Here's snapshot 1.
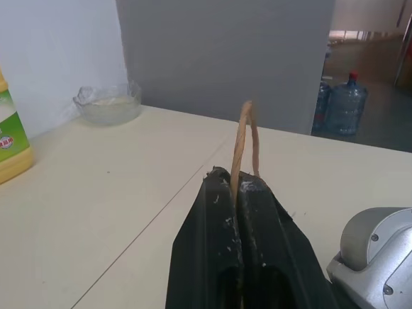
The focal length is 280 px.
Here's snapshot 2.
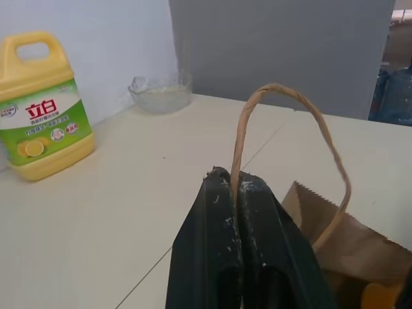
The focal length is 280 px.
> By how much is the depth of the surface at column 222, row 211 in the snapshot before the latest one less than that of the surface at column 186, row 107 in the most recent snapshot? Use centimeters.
65.9 cm
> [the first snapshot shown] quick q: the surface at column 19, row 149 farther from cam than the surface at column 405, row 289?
yes
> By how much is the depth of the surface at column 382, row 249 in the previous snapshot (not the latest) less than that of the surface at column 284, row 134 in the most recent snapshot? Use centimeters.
37.9 cm
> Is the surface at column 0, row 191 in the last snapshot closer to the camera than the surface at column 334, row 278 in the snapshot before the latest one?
no
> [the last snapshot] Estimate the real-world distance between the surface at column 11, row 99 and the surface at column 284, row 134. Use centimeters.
approx. 47.2 cm
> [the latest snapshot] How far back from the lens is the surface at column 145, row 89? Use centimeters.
approx. 78.1 cm
